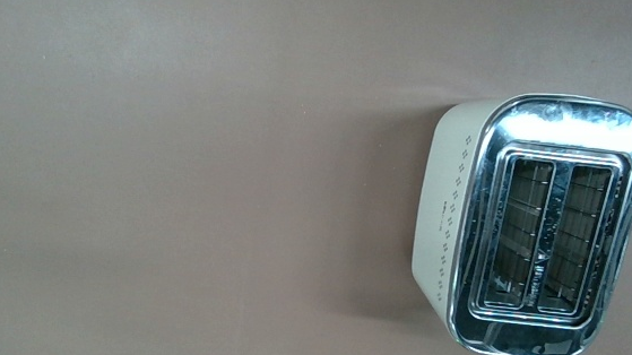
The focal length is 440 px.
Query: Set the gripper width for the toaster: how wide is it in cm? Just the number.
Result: 20.9
